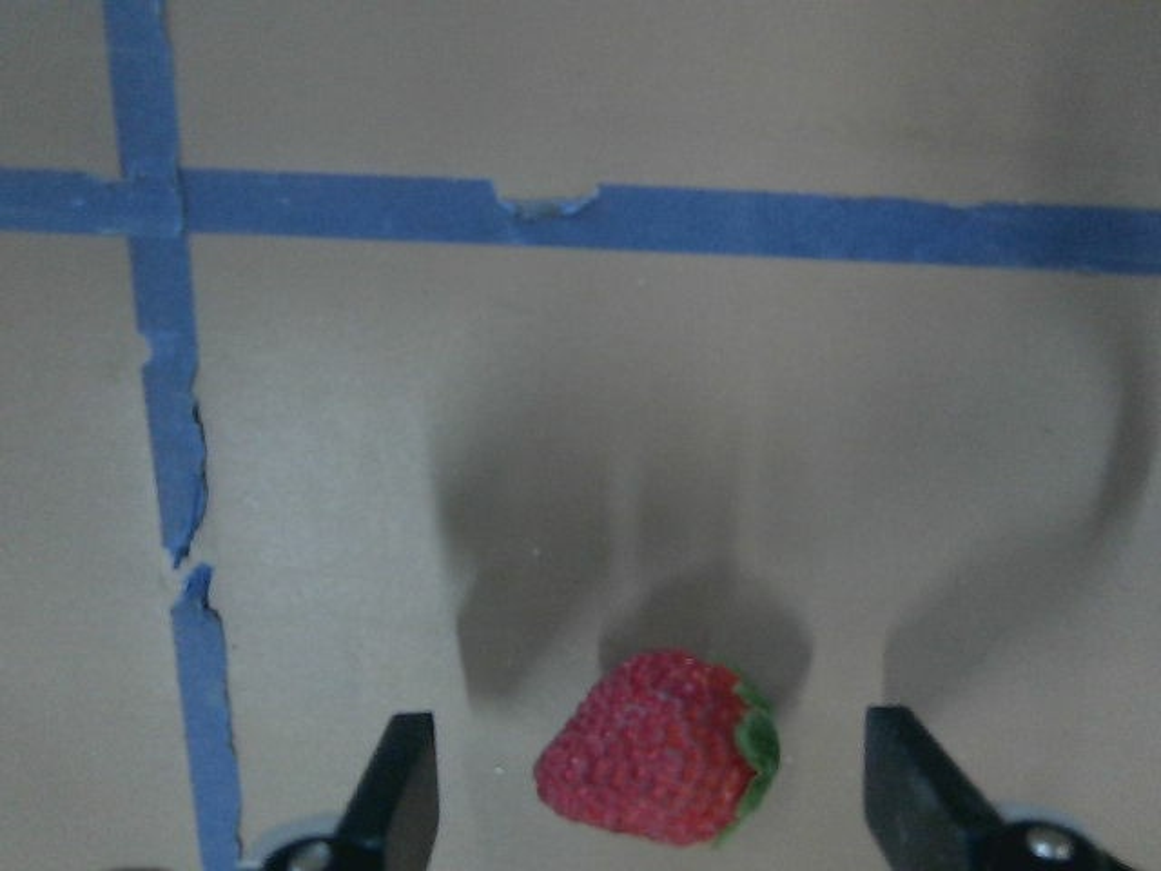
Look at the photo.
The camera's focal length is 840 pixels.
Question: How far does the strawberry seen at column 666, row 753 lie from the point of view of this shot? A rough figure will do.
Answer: ~13 centimetres.

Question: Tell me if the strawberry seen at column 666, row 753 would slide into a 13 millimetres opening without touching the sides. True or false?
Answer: False.

